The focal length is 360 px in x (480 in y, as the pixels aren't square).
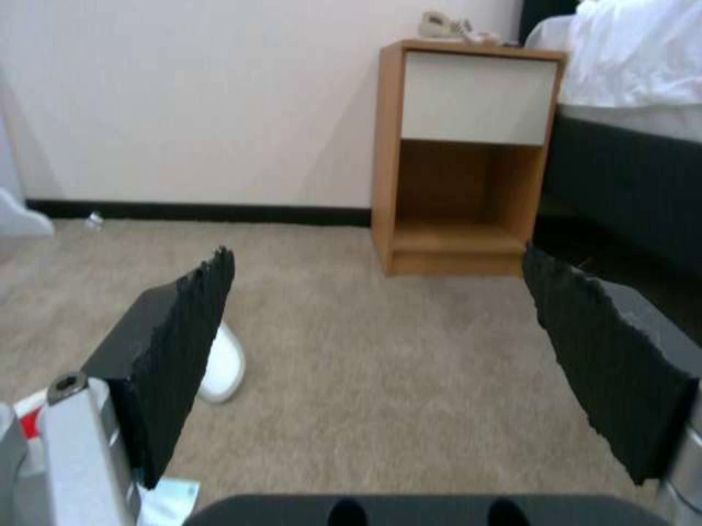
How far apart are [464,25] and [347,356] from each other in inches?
25.63

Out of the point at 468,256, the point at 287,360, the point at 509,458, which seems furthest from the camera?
the point at 468,256

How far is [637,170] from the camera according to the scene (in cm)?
68.4

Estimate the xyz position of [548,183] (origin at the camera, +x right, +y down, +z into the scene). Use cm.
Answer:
(51.6, -15.9, 92.8)

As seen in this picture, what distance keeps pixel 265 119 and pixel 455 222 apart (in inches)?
25.11

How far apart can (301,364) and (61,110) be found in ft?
3.297

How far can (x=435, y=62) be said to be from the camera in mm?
802

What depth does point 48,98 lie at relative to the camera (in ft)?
3.467

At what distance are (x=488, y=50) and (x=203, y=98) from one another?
0.813m

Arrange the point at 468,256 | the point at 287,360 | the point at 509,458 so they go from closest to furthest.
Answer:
the point at 509,458, the point at 287,360, the point at 468,256

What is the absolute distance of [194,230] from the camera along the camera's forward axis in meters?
1.131

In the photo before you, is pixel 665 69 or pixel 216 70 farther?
pixel 216 70

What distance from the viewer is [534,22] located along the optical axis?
39.86 inches

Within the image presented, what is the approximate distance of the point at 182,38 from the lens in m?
1.032

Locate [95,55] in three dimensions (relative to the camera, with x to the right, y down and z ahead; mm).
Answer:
(-740, -456, 1030)

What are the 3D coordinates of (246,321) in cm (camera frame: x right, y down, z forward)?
(-22.2, 9.0, 76.3)

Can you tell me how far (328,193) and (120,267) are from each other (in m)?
0.622

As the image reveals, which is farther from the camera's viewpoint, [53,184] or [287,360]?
[53,184]

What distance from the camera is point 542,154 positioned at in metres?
0.885

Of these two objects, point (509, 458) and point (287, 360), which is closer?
point (509, 458)

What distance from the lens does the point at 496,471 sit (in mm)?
505

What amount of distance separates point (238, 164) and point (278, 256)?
0.306m

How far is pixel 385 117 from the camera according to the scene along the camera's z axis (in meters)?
0.969
